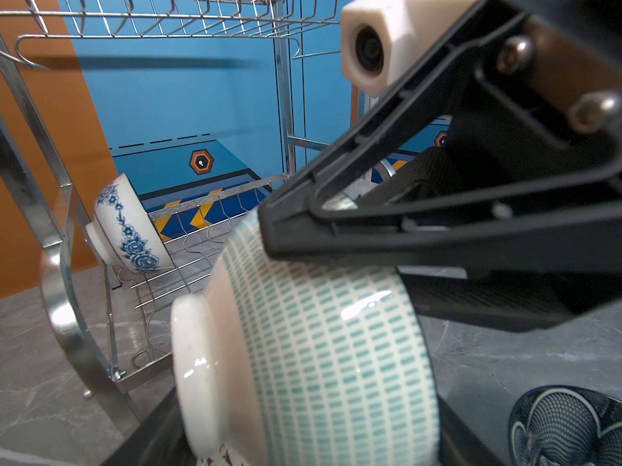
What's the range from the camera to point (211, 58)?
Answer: 44.6 cm
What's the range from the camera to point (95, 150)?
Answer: 38.2 cm
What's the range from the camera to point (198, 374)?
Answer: 6.3 cm
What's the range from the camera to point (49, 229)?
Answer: 17.3 cm
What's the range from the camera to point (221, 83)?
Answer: 46.9 cm
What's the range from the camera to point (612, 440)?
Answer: 16.4 cm
